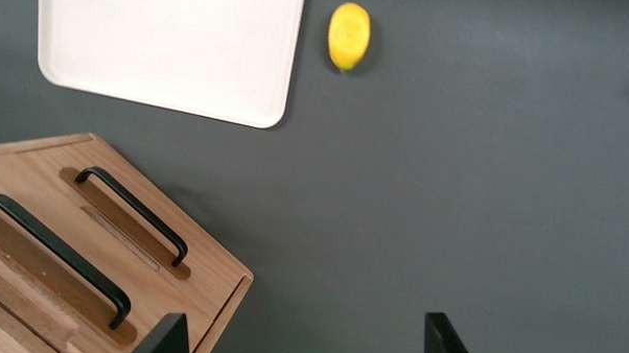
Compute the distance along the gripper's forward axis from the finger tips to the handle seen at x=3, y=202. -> 20.9 centimetres
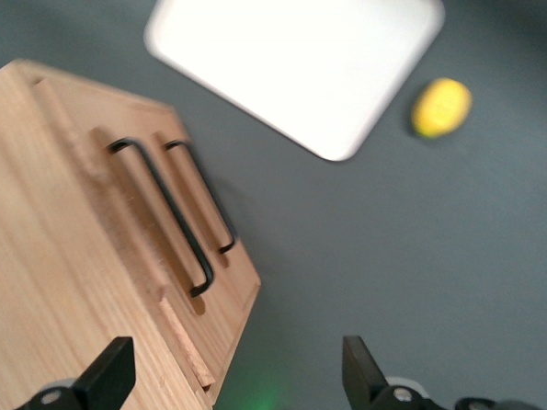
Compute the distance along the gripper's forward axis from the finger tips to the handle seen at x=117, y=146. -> 19.4 centimetres
